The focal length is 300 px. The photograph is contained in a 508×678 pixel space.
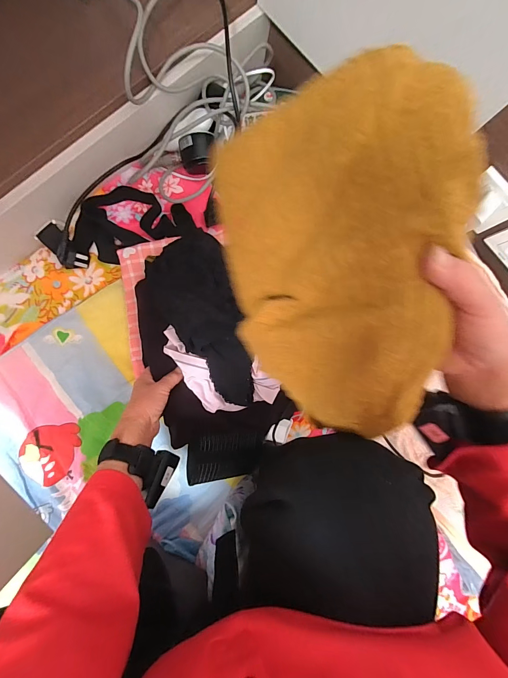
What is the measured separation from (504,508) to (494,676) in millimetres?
124

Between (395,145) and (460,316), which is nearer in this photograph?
(395,145)

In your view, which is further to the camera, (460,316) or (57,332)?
(57,332)

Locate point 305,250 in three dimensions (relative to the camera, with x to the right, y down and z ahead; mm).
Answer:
(38, -65, 223)

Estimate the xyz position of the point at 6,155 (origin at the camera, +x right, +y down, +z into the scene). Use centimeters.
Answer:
(-37.9, -28.1, 46.0)

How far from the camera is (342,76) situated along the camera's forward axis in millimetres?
187

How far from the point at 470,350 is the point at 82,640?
0.343 m

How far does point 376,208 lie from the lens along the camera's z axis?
195 millimetres

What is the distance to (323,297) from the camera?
0.225 meters

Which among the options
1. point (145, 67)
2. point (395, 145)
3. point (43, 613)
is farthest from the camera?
point (145, 67)

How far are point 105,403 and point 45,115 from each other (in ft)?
1.581

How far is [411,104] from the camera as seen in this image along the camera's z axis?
179 millimetres

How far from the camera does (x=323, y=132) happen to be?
0.195 m

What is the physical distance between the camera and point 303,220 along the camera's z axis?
218 millimetres

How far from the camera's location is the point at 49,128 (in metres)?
0.481

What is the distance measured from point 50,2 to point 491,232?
794 mm

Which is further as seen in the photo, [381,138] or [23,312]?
[23,312]

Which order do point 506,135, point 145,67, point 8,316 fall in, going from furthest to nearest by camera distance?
point 8,316 → point 145,67 → point 506,135

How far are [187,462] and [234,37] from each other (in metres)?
0.741

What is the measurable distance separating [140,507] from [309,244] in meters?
0.326

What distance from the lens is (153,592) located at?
1.506 feet

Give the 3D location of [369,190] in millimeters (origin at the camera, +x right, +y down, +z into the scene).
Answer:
(74, -96, 194)

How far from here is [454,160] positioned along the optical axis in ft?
0.602
